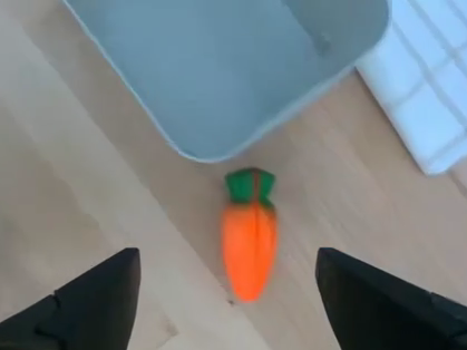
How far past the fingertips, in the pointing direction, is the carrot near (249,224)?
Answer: The approach-axis offset between the TCP and the carrot near (249,224) is 11.9 cm.
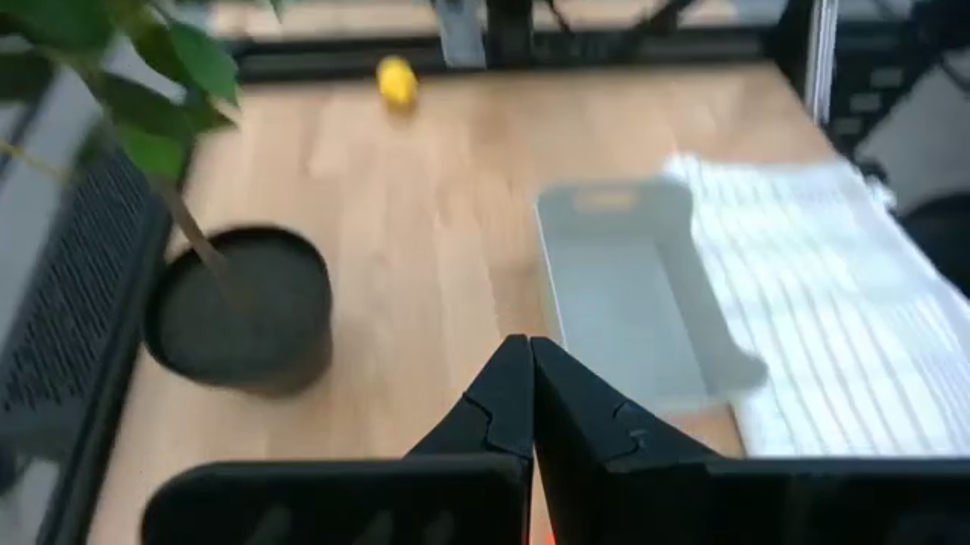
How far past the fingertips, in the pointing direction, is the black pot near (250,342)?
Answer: The approach-axis offset between the TCP and the black pot near (250,342) is 18.7 cm.
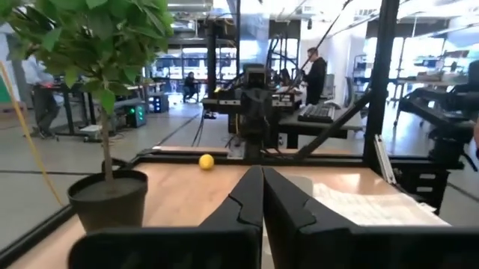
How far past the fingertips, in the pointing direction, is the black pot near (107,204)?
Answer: The approach-axis offset between the TCP and the black pot near (107,204) is 20.2 cm.
